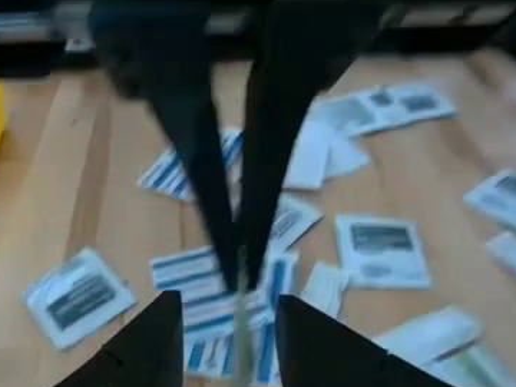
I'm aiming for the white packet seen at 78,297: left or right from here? left
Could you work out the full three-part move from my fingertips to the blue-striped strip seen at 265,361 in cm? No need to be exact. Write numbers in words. right three centimetres, then down nine centimetres, then forward ten centimetres
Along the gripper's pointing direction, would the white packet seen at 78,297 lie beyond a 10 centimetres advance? yes
